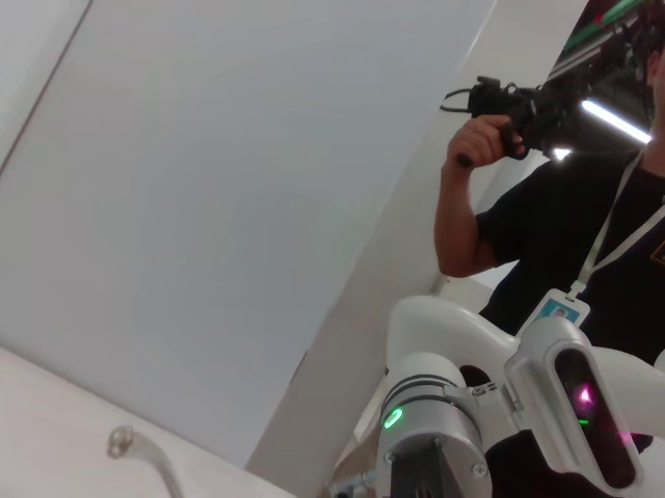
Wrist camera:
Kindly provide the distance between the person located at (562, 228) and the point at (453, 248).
Somewhere around 0.163 m.
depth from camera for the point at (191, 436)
About 0.709 m from the camera.
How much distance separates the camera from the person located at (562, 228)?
Close to 0.852 m.
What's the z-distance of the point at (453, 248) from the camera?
Estimated at 0.954 m.
